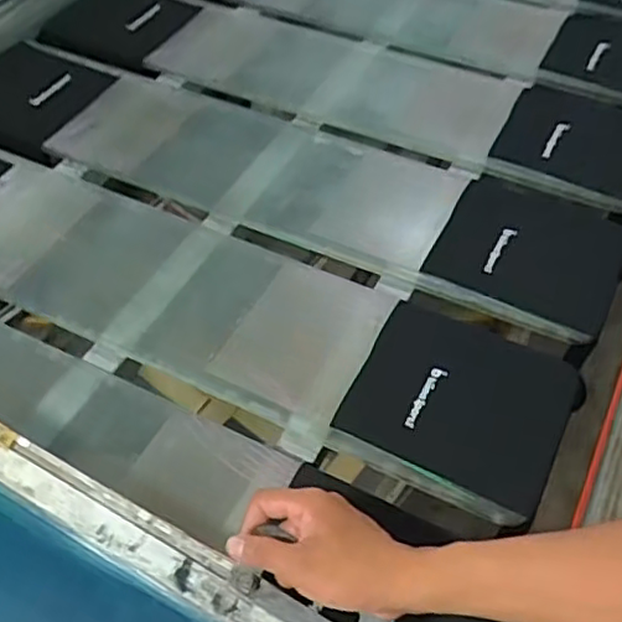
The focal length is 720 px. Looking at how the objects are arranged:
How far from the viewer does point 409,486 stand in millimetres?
637

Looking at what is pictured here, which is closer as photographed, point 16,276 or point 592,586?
point 592,586

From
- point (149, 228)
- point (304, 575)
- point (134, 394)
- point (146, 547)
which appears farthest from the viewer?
point (149, 228)

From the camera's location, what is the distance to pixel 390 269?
2.695ft

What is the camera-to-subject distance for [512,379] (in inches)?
31.36

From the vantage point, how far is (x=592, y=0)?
3.906ft

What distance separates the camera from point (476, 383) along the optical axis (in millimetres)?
811

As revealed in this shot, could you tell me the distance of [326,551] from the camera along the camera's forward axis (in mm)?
460

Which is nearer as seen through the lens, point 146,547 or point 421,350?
point 146,547

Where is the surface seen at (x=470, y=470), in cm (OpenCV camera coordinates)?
(19.5, 19.7, 88.5)

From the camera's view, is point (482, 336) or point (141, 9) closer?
point (482, 336)

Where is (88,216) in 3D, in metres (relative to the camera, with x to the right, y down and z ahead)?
(-0.273, -0.115, 0.874)

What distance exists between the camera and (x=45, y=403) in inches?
26.86

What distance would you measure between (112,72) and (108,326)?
51.9 cm

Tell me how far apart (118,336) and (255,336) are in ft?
0.474

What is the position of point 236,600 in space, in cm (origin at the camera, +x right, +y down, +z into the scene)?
(-5.3, 20.7, 49.6)

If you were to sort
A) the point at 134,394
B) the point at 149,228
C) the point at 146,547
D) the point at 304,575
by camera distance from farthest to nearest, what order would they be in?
1. the point at 149,228
2. the point at 134,394
3. the point at 146,547
4. the point at 304,575

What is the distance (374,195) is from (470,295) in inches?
7.20

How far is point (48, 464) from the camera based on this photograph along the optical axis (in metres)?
0.538

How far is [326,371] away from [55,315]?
0.302m

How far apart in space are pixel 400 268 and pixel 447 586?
0.436 metres

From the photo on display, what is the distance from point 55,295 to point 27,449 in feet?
0.896

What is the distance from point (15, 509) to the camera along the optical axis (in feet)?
1.735
